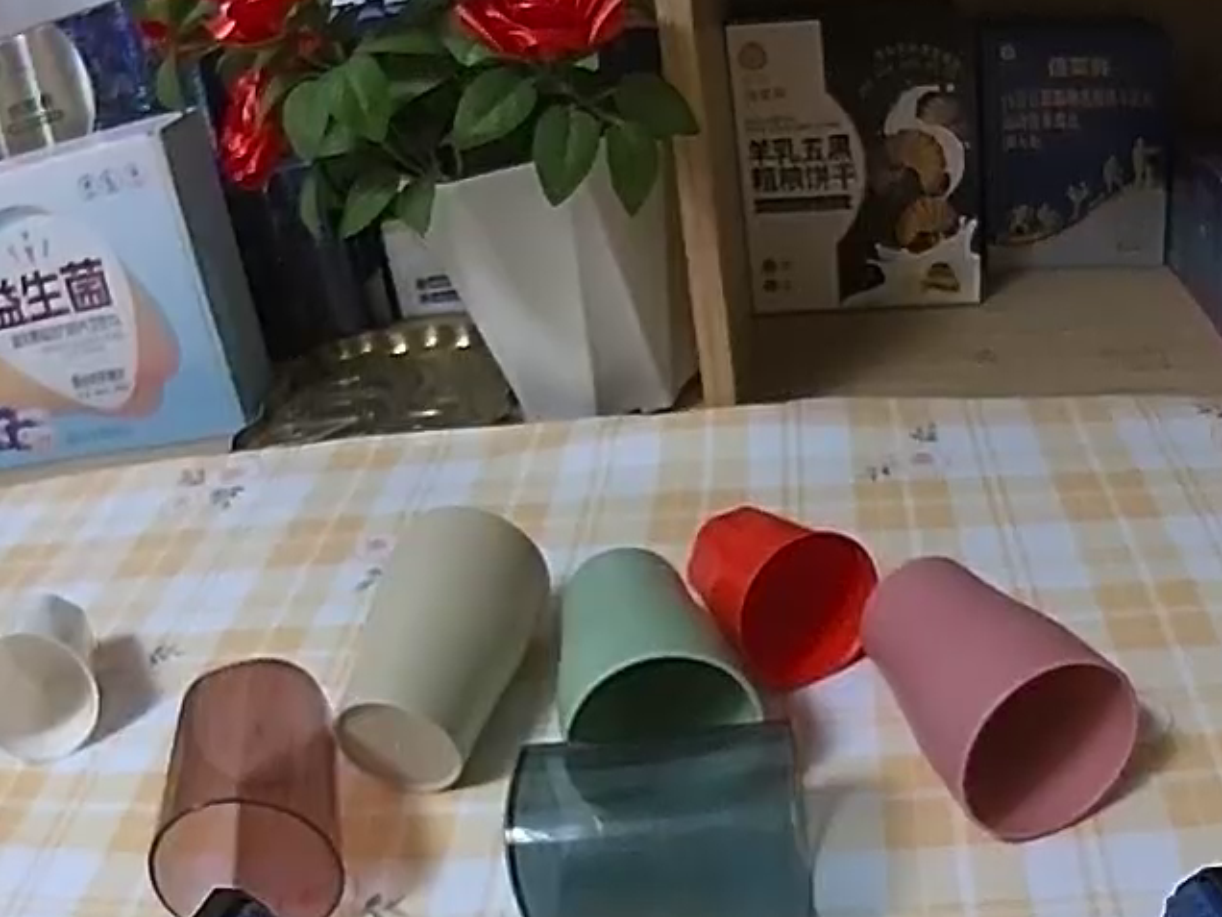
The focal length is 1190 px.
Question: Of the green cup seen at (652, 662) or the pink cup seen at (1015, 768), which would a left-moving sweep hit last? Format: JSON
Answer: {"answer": "the green cup"}

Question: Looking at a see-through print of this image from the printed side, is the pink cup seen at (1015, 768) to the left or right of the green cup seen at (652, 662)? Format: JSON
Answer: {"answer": "right"}

